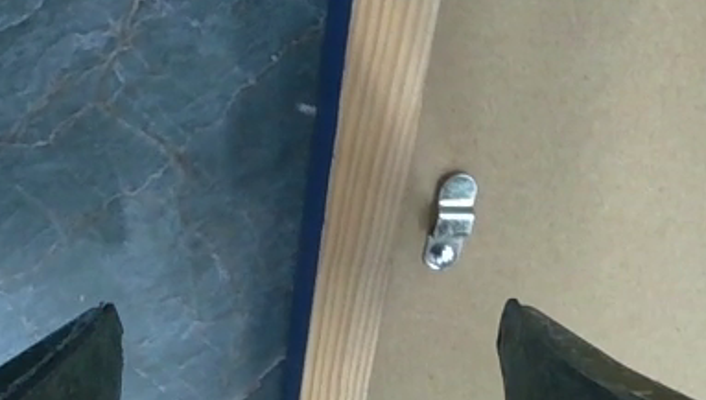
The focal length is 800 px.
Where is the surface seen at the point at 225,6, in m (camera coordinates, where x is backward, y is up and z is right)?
(-0.146, 0.035, -0.023)

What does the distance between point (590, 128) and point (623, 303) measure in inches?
1.86

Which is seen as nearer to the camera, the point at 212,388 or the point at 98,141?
the point at 98,141

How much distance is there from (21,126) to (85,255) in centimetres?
3.0

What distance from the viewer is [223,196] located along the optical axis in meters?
0.16

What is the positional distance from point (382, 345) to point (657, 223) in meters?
0.07

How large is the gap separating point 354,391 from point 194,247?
4.9 cm

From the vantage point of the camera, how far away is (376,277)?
0.543 feet

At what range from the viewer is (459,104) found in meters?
0.16

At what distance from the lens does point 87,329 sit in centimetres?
12.7

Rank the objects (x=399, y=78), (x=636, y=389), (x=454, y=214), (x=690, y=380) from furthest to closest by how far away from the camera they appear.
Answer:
(x=690, y=380) → (x=454, y=214) → (x=399, y=78) → (x=636, y=389)

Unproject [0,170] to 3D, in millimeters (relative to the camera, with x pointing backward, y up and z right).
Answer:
(-152, 6, -68)

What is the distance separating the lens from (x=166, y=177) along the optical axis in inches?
6.28

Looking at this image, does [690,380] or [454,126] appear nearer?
[454,126]

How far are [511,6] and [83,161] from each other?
0.288 ft

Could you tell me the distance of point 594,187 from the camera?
0.17 m

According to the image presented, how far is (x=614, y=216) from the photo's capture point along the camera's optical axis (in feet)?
0.59

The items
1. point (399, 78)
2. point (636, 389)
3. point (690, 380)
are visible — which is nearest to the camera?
point (636, 389)

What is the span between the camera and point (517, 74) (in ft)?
0.53

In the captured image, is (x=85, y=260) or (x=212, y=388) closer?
(x=85, y=260)

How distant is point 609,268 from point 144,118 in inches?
4.29

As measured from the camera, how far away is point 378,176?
155 mm

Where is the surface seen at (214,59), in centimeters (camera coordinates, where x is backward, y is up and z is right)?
(-15.0, 2.6, -2.6)
